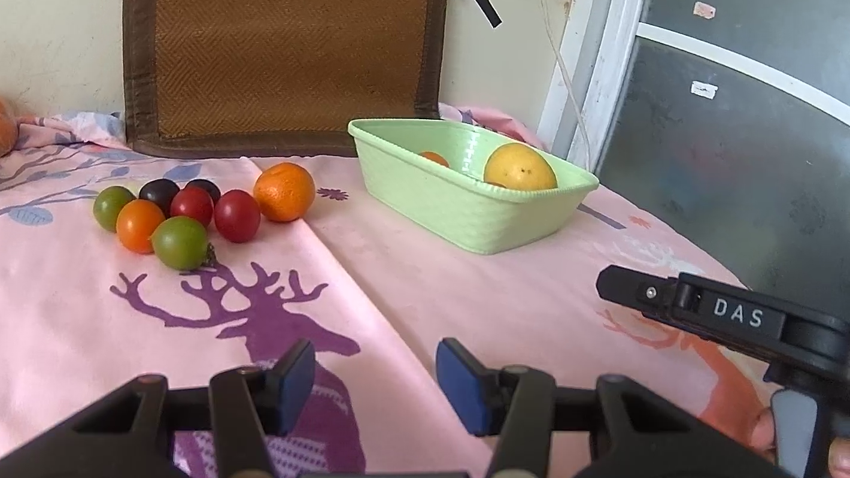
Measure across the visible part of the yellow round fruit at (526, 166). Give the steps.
True size: about 5.4 cm
Endpoints: (484, 166), (551, 166)
Size in pixels = 551 - 484 = 67 px
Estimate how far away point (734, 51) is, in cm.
41.6
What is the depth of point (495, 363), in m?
0.20
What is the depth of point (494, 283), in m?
0.27
